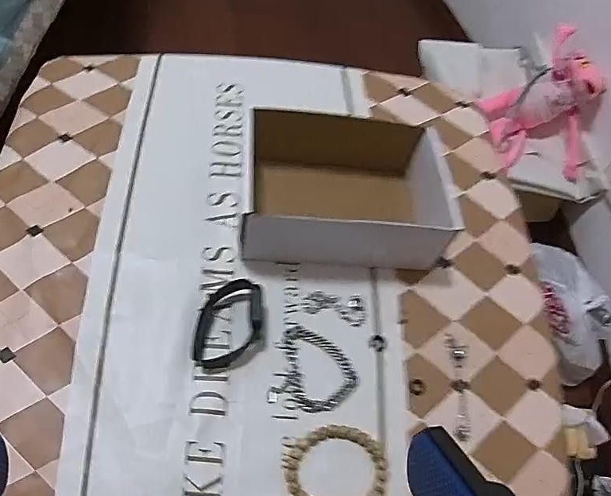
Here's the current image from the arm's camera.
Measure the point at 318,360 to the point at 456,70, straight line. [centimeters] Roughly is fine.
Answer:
Around 91 cm
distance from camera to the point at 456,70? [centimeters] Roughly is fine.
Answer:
Around 106 cm
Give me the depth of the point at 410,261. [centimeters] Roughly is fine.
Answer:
Around 44 cm
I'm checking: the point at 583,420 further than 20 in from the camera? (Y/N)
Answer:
Y
